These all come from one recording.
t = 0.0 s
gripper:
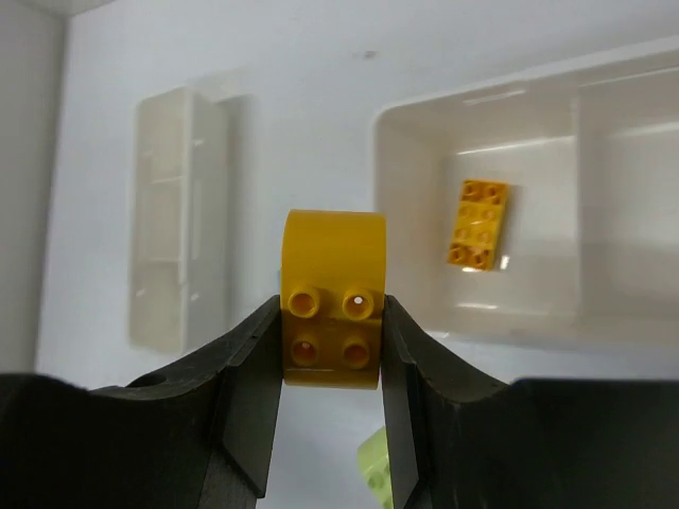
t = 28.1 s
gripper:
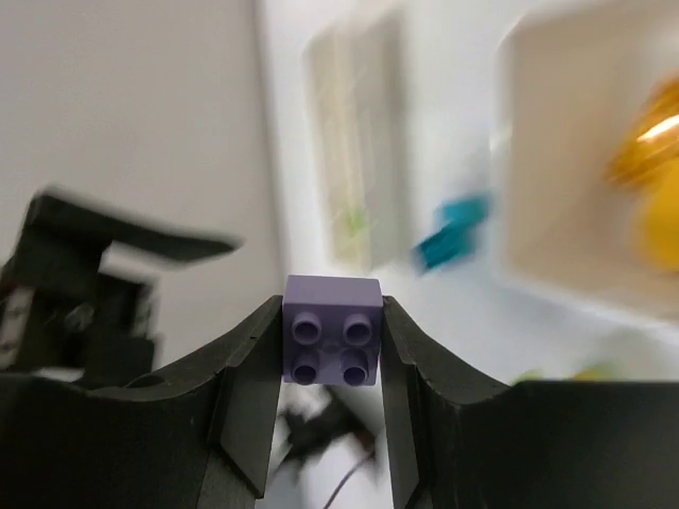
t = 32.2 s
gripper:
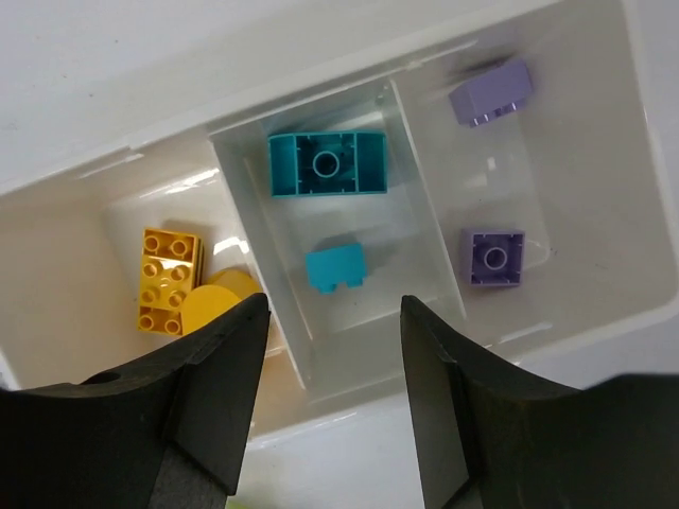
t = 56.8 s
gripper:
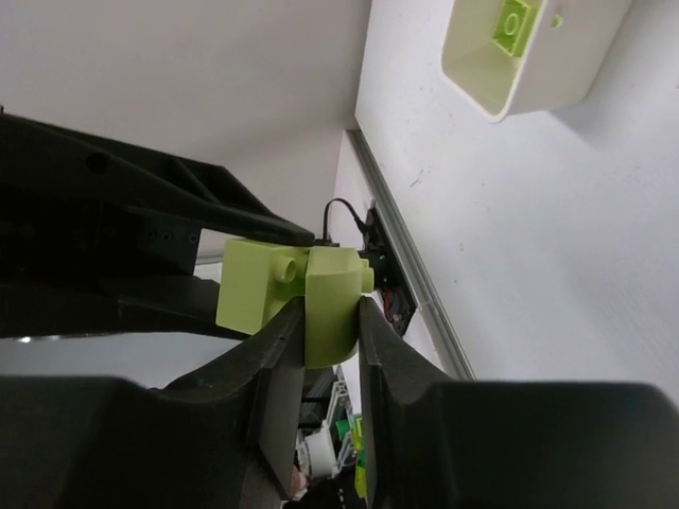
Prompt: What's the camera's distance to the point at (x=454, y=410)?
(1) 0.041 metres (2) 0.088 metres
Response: 1

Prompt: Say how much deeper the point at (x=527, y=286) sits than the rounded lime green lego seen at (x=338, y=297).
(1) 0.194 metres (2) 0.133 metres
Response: 1

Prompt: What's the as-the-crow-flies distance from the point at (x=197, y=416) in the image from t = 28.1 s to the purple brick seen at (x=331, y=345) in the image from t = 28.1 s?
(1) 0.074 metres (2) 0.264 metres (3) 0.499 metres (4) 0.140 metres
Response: 1

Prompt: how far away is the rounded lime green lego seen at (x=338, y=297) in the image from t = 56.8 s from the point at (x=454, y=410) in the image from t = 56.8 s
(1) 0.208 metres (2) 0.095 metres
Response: 2

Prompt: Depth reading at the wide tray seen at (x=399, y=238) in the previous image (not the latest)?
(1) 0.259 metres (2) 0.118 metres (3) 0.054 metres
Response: 1

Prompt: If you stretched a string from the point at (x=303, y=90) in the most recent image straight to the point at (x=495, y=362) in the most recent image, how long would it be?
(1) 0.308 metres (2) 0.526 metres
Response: 2

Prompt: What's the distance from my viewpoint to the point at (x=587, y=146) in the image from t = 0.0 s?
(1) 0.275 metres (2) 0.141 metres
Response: 1

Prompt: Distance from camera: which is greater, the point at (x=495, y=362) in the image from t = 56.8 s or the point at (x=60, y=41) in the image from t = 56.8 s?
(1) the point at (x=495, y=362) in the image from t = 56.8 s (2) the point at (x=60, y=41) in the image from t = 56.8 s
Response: 2

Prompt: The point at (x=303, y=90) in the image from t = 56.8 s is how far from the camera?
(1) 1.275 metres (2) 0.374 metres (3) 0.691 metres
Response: 3

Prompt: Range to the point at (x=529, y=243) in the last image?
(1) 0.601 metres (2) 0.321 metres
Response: 2

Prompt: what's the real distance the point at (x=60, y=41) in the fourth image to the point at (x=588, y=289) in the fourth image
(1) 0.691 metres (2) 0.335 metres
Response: 1

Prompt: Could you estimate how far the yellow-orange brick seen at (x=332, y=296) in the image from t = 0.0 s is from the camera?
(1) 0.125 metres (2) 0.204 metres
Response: 1

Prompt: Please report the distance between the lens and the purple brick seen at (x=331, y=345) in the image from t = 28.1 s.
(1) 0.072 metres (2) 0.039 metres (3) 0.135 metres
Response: 3

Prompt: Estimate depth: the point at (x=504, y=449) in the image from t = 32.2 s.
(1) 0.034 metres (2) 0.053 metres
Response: 2

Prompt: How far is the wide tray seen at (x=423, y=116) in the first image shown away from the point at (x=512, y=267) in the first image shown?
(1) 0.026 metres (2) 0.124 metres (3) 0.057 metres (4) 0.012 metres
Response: 2

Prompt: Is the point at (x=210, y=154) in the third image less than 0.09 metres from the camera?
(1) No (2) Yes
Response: 1

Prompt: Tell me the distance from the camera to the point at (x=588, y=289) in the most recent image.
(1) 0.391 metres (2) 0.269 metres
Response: 2

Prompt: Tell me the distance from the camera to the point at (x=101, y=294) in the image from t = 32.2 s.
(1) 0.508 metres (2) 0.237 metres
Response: 2

